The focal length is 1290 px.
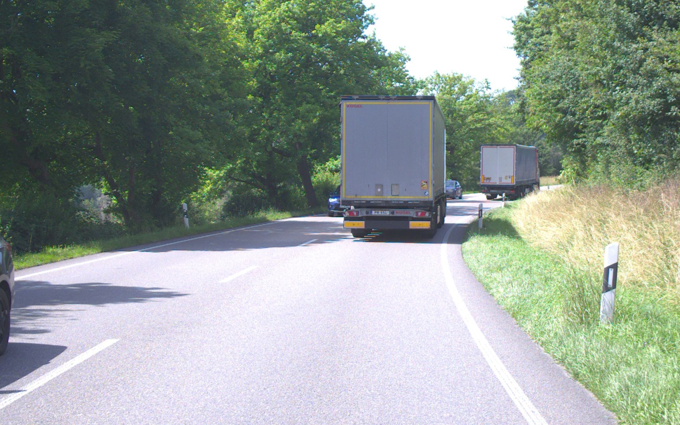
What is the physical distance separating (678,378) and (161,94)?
104ft

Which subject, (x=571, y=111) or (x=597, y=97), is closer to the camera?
(x=597, y=97)

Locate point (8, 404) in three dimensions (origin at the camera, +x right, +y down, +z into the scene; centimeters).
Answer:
(-232, 134, 901)

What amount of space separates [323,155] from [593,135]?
3224 centimetres

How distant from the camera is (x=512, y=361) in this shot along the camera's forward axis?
11.6 m

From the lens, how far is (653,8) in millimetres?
32683

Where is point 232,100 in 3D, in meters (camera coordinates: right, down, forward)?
(-3.92, -4.02, 46.64)

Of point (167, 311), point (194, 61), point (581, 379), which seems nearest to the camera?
point (581, 379)

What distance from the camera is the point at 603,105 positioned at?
136ft

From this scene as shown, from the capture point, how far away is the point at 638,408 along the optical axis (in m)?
8.46

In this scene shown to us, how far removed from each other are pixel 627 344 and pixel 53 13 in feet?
78.6

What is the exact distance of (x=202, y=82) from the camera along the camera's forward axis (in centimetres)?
4392

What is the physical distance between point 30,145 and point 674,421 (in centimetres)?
3065

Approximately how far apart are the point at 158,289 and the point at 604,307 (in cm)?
841

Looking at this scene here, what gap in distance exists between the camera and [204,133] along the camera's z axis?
42.3 meters

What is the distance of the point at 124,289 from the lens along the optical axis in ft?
62.3

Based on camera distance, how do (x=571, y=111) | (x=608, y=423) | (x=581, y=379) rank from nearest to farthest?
(x=608, y=423), (x=581, y=379), (x=571, y=111)

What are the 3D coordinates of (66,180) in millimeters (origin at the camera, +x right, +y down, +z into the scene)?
(-8132, -932, 38240)

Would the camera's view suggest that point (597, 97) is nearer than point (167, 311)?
No

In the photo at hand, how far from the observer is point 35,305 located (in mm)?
12421

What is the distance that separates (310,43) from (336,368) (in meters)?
50.5

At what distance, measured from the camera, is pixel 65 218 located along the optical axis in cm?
3431

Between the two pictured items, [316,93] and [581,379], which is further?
[316,93]
